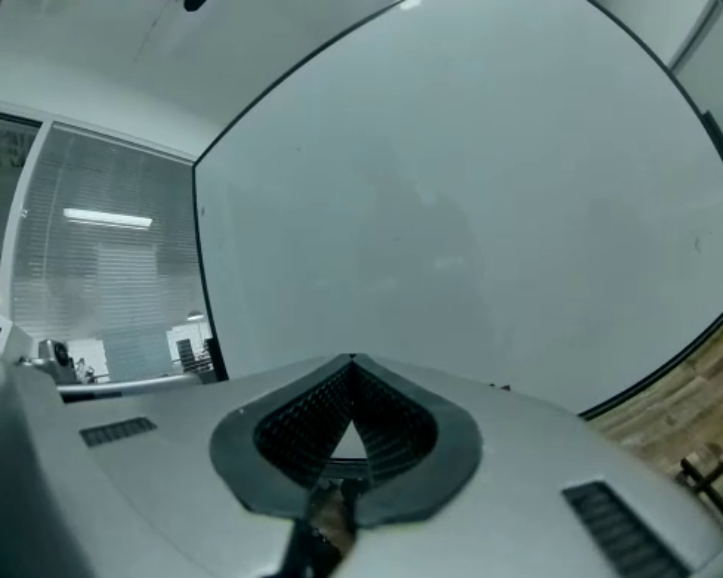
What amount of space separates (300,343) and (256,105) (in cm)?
54.7

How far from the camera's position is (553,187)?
0.661 feet

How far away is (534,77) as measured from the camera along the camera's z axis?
7.04 inches

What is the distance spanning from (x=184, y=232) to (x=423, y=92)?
1424 millimetres

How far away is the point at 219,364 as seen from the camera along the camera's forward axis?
1.603 feet

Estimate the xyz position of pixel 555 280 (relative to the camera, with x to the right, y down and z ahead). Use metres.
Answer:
(0.224, -0.002, 0.215)

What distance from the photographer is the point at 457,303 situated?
26.6cm

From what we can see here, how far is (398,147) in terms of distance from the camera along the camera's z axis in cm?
27.4

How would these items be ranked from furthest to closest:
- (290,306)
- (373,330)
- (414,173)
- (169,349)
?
(169,349)
(290,306)
(373,330)
(414,173)

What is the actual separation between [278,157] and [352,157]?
17.0 cm

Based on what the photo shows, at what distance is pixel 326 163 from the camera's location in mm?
326

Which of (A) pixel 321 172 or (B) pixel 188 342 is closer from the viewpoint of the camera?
(A) pixel 321 172

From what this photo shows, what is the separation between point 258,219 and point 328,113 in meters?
0.243

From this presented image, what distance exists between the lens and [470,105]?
225 mm

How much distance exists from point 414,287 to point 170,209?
4.895ft

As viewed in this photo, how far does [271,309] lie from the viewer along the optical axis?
396mm

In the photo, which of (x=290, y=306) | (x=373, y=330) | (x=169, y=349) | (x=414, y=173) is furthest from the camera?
(x=169, y=349)

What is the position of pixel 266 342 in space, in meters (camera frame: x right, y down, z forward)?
(-0.178, 0.105, 0.408)

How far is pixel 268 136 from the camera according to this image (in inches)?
14.91

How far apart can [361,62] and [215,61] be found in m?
1.429

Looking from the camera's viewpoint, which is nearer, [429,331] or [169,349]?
[429,331]

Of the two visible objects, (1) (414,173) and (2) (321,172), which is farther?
(2) (321,172)

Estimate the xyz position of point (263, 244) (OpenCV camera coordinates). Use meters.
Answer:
(-0.185, -0.081, 0.395)
